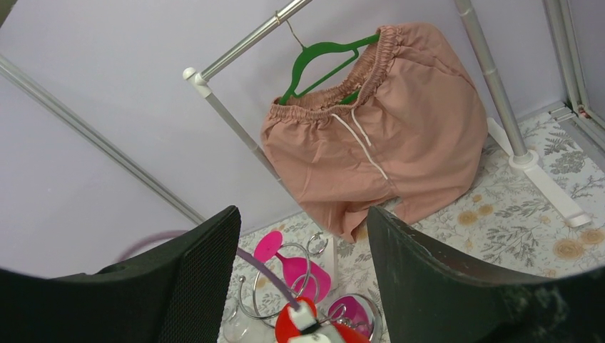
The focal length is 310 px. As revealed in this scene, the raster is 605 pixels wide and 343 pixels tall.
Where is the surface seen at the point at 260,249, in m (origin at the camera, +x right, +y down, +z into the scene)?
(-0.092, 0.153, 0.632)

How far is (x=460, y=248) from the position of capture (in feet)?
2.07

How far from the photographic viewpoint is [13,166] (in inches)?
31.47

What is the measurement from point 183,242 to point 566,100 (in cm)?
94.6

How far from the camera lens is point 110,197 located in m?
0.97

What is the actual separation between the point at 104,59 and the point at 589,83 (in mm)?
1163

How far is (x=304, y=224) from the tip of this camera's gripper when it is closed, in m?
0.88

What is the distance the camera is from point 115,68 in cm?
82.6

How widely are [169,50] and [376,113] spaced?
1.795 ft

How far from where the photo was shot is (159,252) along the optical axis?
0.286 ft

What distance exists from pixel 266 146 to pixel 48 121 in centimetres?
71.8

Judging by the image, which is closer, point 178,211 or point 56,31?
point 56,31

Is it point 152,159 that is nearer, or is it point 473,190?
point 473,190

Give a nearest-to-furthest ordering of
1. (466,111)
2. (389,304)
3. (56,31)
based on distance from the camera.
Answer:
1. (389,304)
2. (466,111)
3. (56,31)

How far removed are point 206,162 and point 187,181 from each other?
0.418 ft

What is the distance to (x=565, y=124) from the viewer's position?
2.251 ft

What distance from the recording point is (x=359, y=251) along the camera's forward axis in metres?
0.79

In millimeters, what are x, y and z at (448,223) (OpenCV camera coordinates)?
(320, 108, 688)

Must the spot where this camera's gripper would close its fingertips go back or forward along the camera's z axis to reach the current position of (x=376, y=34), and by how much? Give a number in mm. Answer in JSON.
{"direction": "forward", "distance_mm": 382}

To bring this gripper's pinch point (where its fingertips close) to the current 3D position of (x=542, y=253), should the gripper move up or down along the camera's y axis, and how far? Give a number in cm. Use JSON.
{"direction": "down", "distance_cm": 11.8}

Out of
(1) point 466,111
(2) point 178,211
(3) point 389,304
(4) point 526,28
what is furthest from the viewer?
(2) point 178,211

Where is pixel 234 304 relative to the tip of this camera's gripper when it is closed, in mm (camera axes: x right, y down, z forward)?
(-124, 209, 389)

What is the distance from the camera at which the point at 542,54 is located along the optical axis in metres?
0.68

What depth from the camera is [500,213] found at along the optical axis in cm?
62.9

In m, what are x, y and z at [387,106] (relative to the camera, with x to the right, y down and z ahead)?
(0.156, -0.132, 0.590)

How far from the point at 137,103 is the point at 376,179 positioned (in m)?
0.71

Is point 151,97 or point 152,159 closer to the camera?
point 151,97
